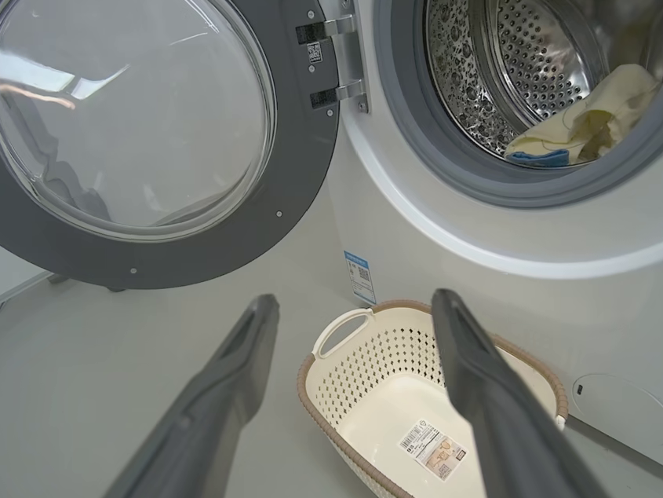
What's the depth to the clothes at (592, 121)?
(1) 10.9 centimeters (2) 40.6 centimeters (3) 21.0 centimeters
2
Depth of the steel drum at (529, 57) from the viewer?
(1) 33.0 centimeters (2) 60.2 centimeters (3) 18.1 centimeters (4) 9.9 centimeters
2
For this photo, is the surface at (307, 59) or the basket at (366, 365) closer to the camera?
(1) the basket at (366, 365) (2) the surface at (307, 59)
2
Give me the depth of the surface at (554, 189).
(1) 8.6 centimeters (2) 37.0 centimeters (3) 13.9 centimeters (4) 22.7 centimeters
2
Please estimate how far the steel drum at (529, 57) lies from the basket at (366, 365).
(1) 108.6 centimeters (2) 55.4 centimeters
2
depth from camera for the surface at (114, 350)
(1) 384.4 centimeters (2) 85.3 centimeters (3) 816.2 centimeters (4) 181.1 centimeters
2
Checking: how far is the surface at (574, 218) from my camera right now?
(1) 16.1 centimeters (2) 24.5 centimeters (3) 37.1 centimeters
3
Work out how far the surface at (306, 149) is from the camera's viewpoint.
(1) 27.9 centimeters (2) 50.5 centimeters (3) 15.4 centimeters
2
